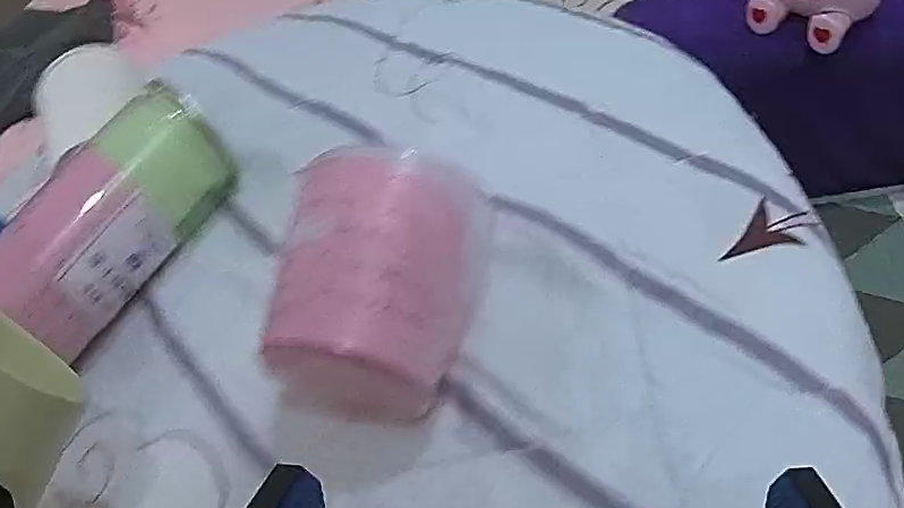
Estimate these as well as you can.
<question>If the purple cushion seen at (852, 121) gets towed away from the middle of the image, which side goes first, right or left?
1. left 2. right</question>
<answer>2</answer>
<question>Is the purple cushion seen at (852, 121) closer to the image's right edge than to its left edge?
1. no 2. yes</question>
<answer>2</answer>
